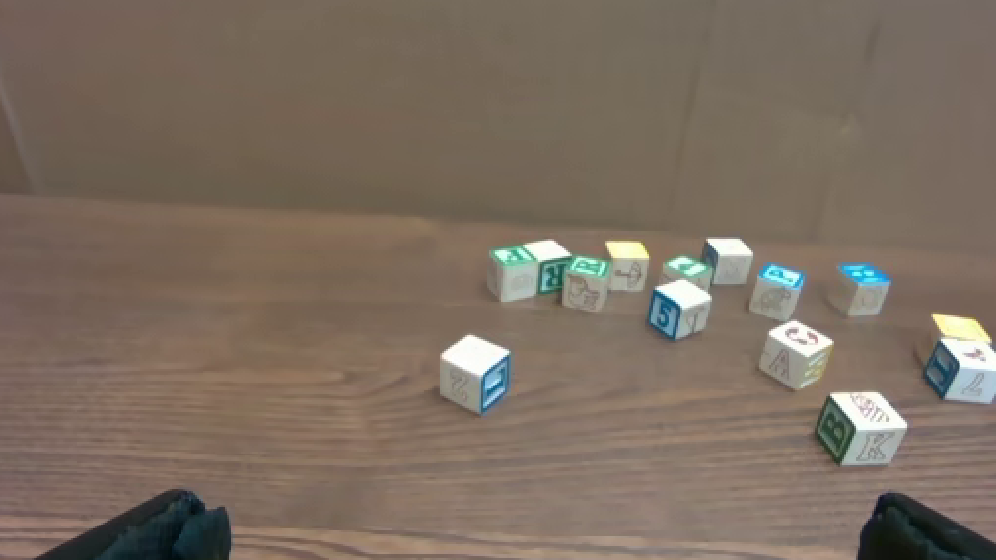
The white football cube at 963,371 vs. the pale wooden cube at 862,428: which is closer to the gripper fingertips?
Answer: The pale wooden cube
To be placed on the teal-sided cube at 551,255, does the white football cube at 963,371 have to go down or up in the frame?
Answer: Up
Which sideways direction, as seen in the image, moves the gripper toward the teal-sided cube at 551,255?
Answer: Right
